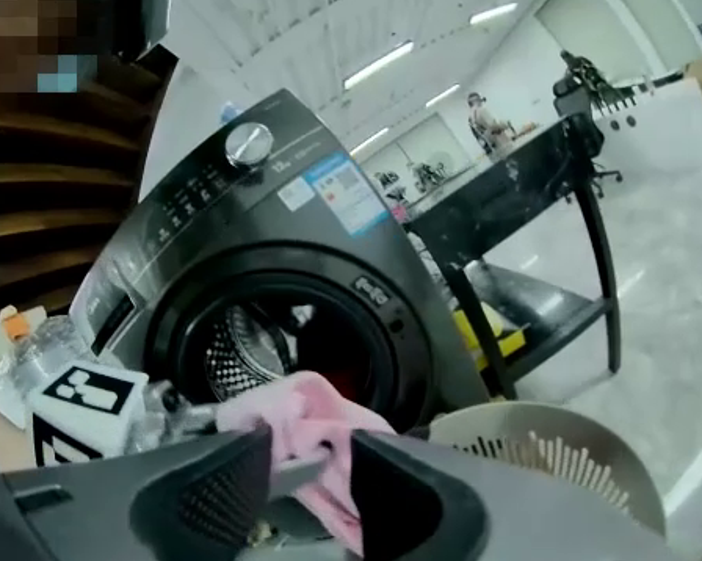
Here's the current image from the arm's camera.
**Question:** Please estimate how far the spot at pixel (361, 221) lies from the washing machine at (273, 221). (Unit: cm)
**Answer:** 11.4 centimetres

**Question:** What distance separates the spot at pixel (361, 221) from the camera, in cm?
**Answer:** 31.2 centimetres

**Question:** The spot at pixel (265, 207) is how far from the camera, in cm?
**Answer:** 29.1 centimetres

